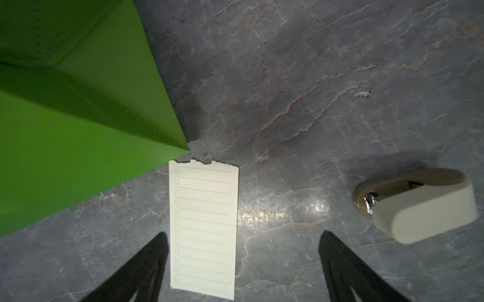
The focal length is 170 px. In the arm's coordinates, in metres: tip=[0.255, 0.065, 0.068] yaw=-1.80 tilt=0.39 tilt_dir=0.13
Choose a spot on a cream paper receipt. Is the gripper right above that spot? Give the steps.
Cream paper receipt: at (204, 186)
Going straight down, the gripper lands at: (254, 198)
Error right in the image ≈ -0.049 m
Error up in the image ≈ 0.008 m
Image right, in the arm's axes = (cos(yaw), sin(yaw)) = (cos(-1.80), sin(-1.80)) = (-0.227, -0.974)
Image up, in the arm's axes = (-sin(yaw), cos(yaw)) = (0.974, -0.227)
Move = error right × image right + error up × image up = -0.049 × (-0.227, -0.974) + 0.008 × (0.974, -0.227) = (0.019, 0.046) m
Goal = tip + move = (0.255, 0.065) + (0.019, 0.046) = (0.274, 0.111) m
Distance to move = √(0.019² + 0.046²) = 0.050 m
Lined up (within 0.02 m)? 0.050 ≥ 0.02, so no
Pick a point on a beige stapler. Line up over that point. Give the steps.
Beige stapler: at (416, 204)
Going straight down, the gripper lands at: (254, 198)
Error right in the image ≈ 0.105 m
Error up in the image ≈ 0.015 m (measured in the arm's xy plane; from this camera angle, the point appears below the landing spot)
Image right, in the arm's axes = (cos(yaw), sin(yaw)) = (cos(-1.80), sin(-1.80)) = (-0.227, -0.974)
Image up, in the arm's axes = (-sin(yaw), cos(yaw)) = (0.974, -0.227)
Move = error right × image right + error up × image up = 0.105 × (-0.227, -0.974) + 0.015 × (0.974, -0.227) = (-0.009, -0.106) m
Goal = tip + move = (0.255, 0.065) + (-0.009, -0.106) = (0.246, -0.041) m
Distance to move = √((-0.009)² + (-0.106)²) = 0.106 m
Already lined up (within 0.02 m)? 0.106 ≥ 0.02, so no
